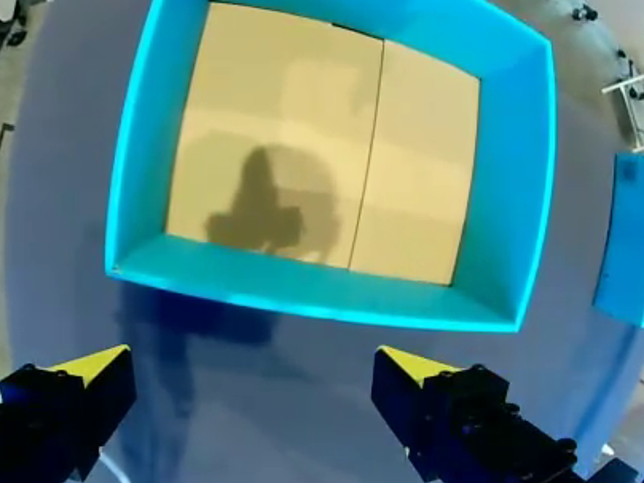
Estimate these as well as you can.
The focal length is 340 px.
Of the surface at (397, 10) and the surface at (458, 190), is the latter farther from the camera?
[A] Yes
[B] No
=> A
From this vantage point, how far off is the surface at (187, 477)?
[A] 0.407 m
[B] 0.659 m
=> A
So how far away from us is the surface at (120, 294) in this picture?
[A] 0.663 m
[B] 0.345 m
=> B
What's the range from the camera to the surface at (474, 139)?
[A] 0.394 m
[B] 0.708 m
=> A
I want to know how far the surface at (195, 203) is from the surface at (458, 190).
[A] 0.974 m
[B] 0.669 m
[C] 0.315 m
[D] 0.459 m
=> C
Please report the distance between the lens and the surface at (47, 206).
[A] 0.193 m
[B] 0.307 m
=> B
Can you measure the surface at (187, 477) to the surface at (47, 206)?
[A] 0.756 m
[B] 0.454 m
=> B
